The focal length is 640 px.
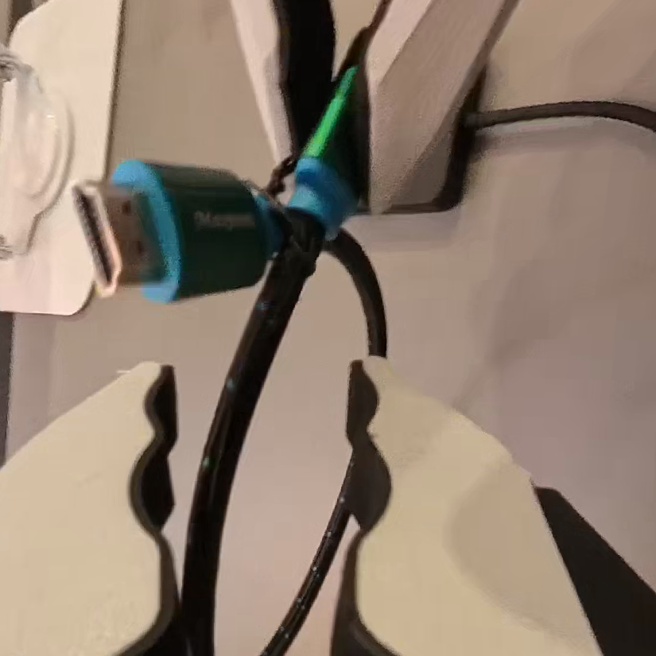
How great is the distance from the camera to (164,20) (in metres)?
0.398

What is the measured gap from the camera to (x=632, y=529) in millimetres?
201

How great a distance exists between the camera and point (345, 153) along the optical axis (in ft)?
0.390

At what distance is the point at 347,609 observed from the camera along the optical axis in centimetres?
7.1

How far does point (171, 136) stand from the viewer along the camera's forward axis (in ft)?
1.245

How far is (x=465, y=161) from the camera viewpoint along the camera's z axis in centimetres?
25.6

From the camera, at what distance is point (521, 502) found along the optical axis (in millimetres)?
90
